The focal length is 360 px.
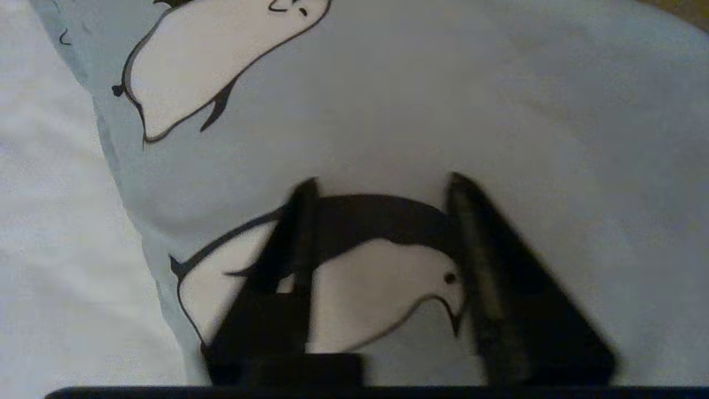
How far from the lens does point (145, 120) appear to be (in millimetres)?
176

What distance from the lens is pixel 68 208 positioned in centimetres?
30.0

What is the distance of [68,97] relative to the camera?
1.087 ft

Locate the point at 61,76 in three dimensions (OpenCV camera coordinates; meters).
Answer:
(-0.279, -0.119, 0.338)

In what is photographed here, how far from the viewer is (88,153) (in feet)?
1.031

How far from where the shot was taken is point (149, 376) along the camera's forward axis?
0.848 feet

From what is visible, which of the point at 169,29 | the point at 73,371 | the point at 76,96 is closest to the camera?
the point at 169,29

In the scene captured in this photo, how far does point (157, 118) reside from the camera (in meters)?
0.173

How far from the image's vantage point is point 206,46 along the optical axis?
167mm

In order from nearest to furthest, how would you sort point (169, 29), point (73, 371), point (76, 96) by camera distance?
point (169, 29) < point (73, 371) < point (76, 96)

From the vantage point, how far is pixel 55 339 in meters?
0.269

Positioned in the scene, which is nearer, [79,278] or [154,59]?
[154,59]

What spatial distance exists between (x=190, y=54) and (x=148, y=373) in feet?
0.743

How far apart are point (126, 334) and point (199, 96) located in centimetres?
20.8

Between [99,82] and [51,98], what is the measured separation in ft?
0.651

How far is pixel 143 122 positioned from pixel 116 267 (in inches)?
6.53

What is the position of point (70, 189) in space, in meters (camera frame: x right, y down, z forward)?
(-0.245, -0.011, 0.305)

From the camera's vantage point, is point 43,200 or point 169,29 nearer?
point 169,29

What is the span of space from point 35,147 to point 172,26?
0.246m

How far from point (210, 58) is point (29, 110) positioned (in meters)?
0.286

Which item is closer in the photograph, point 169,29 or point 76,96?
point 169,29

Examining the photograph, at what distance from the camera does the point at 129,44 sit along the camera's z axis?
7.18 inches

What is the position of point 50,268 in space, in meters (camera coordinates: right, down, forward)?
(-0.245, 0.053, 0.285)
